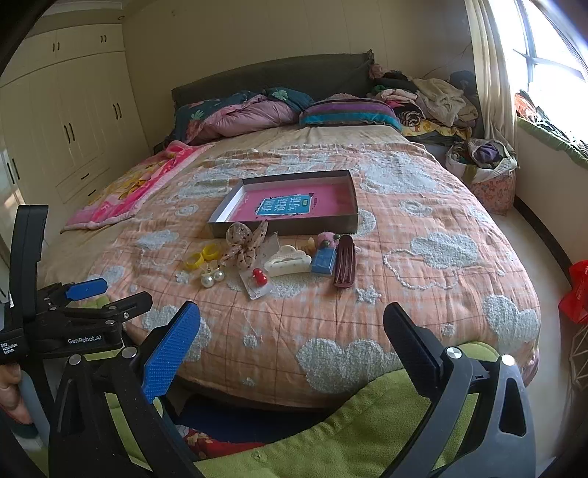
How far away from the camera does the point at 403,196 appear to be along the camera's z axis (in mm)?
492

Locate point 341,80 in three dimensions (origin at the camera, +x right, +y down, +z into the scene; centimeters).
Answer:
(47.1, -151.9, 170.4)

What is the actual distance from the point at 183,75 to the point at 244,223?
2.670 metres

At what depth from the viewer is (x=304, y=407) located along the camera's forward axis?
0.271 metres

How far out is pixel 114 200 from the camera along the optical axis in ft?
2.756

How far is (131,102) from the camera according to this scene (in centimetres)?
196.6

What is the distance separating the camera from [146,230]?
21.79 inches

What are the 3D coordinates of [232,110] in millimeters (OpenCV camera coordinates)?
(-409, -896, 1323)

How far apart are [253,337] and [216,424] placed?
19.9 centimetres

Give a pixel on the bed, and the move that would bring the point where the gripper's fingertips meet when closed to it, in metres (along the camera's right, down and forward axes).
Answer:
[423, 294], offset (0.193, 0.043, 0.159)

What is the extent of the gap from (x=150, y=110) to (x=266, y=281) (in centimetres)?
309.5

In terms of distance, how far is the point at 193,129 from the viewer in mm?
1324

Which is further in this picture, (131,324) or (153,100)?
(153,100)

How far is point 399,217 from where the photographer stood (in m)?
0.428

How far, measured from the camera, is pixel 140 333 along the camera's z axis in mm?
315

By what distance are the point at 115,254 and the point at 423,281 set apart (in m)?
0.709

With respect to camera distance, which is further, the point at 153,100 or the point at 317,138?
the point at 153,100

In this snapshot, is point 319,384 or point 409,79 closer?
point 319,384
